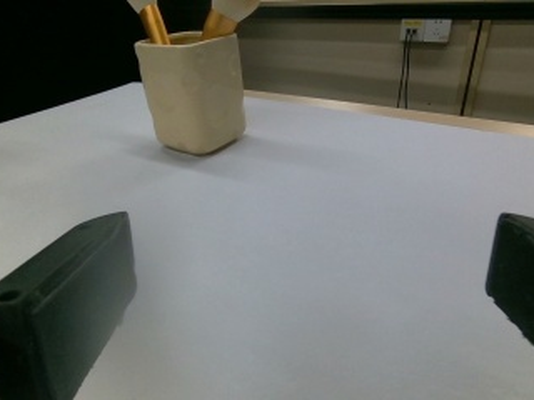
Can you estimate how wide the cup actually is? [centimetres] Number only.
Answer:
9.5
